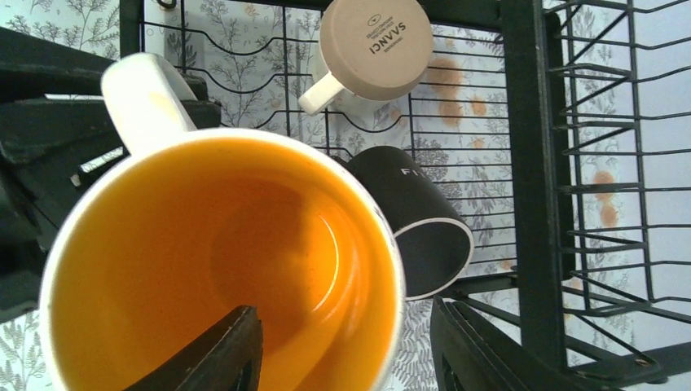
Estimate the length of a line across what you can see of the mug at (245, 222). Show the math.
Actual size ≈ 7.7 cm
Edges: (65, 221), (387, 223)
Size in pixels = √((387 - 65)² + (223 - 221)²) = 322 px
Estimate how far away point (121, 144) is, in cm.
12.7
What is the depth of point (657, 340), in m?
0.435
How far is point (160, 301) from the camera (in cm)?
12.2
